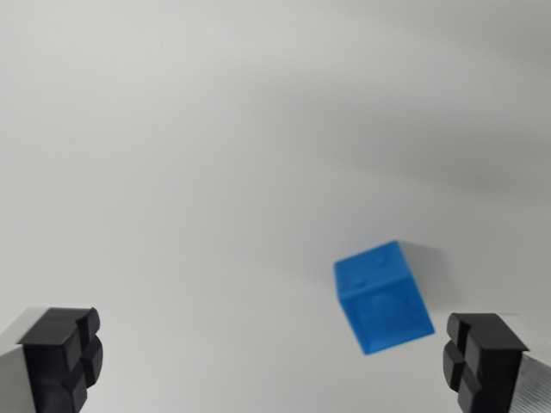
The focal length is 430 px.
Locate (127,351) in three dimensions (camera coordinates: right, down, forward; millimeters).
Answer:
(-139, 129, 395)

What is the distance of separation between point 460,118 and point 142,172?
236mm

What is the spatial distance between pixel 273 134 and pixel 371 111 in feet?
0.237

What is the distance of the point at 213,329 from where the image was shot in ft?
1.259

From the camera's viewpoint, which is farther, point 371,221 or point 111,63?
point 371,221

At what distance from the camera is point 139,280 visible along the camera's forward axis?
36.8 cm

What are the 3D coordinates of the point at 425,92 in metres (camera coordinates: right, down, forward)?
(0.100, -0.080, 0.305)

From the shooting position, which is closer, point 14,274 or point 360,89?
point 360,89

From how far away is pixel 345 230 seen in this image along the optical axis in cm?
34.6

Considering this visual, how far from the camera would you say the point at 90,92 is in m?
0.313

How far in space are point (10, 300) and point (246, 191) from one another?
0.759ft

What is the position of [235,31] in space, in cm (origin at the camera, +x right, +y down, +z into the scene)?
(-3.2, -11.9, 29.6)

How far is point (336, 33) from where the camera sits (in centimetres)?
29.4

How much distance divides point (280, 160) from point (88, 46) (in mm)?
154

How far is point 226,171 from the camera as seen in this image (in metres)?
0.331

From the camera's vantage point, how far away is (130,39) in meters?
0.300

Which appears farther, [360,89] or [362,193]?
[362,193]

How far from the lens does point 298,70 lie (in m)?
0.303

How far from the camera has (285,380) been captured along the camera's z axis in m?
0.401

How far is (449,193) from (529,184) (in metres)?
0.057

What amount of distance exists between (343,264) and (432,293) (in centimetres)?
8.1
